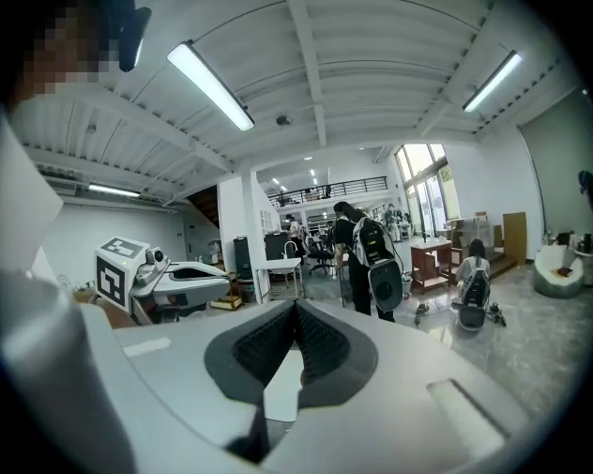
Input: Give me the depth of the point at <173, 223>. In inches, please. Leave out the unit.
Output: 150.2
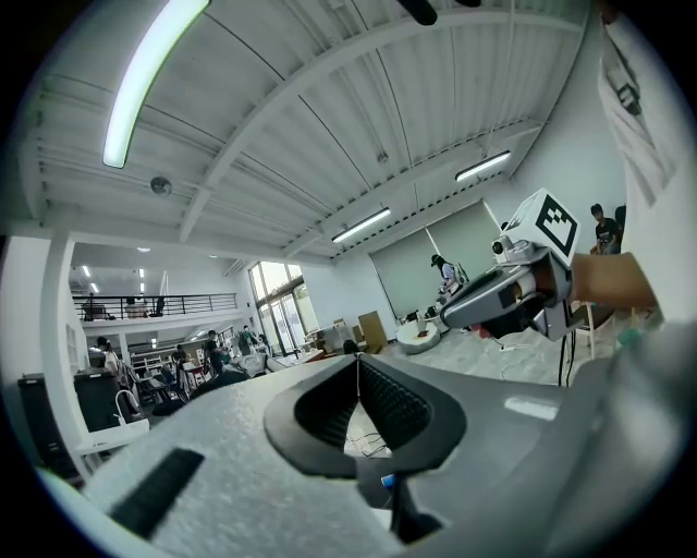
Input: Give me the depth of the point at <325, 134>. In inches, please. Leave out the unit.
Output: 53.2
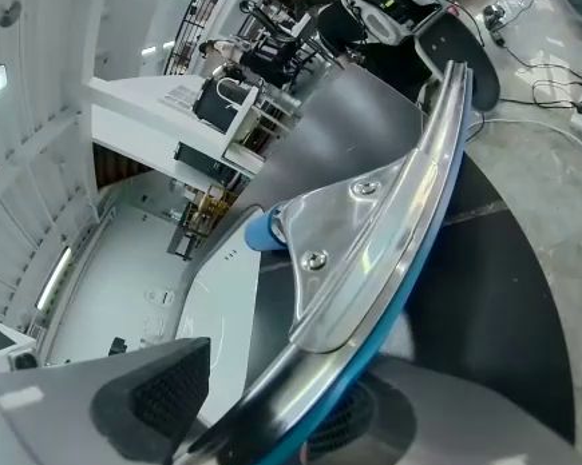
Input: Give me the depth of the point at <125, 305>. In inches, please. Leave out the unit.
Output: 130.0
